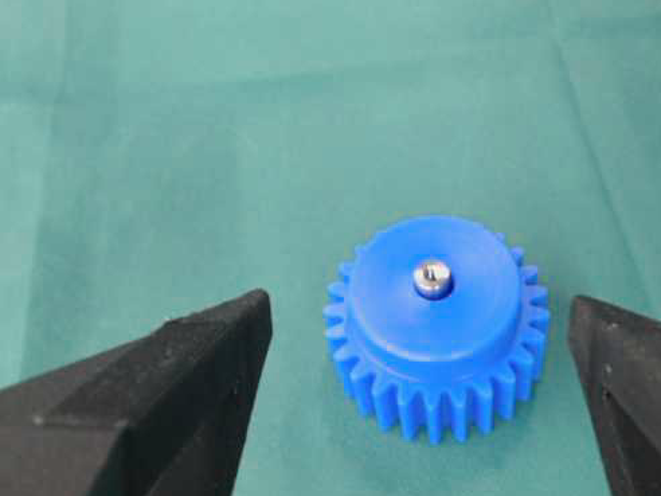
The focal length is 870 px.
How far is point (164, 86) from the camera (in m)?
0.415
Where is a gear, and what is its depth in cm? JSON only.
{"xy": [437, 315], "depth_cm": 28.7}
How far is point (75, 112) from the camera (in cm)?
40.8
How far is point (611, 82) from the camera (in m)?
0.402
